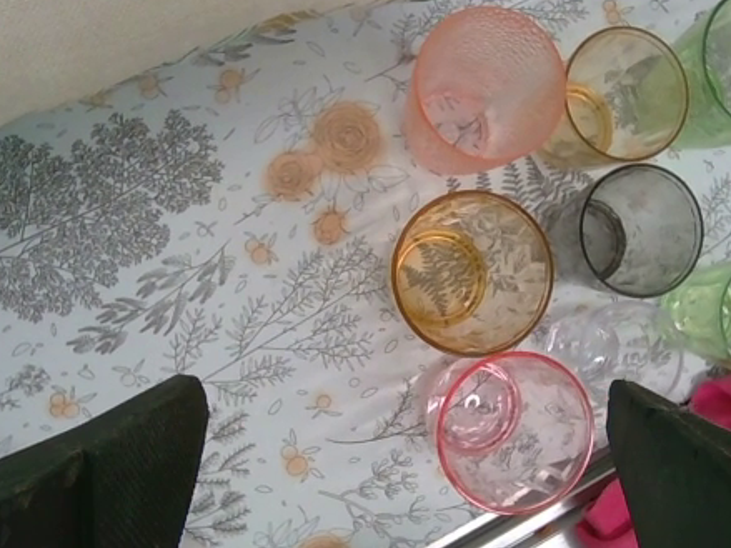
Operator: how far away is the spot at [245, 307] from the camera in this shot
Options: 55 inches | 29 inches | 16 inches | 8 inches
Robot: 16 inches
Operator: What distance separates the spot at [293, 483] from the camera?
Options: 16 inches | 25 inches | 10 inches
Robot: 16 inches
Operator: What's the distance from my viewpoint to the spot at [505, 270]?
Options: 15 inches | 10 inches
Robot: 15 inches
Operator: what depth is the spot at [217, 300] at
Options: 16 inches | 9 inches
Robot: 16 inches
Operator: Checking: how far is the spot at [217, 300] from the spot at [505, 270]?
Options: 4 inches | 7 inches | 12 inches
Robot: 7 inches
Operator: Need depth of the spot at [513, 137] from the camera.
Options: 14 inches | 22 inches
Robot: 14 inches
